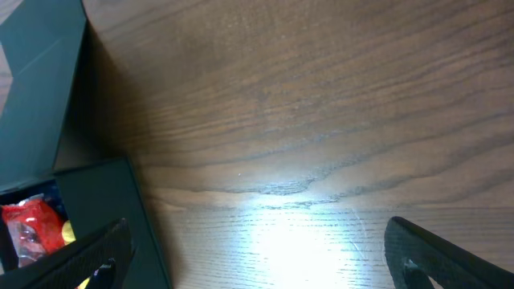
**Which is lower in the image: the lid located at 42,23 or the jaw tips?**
the jaw tips

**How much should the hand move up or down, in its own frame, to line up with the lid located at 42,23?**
7.3 centimetres up

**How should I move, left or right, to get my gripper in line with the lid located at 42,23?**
left

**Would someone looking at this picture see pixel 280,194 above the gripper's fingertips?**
yes

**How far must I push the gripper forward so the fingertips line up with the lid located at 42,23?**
about 30.0 centimetres

